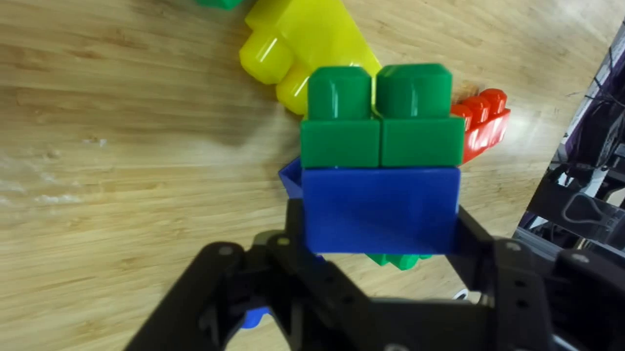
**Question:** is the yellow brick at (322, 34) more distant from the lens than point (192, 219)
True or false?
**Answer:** False

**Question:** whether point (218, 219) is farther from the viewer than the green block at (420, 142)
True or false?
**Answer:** True

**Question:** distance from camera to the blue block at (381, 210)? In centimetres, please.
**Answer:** 14.9 centimetres

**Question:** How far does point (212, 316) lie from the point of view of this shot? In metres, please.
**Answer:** 0.090 metres

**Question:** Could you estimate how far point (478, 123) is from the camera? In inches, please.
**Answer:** 13.9 inches

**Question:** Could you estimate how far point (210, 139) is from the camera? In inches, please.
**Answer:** 8.2 inches

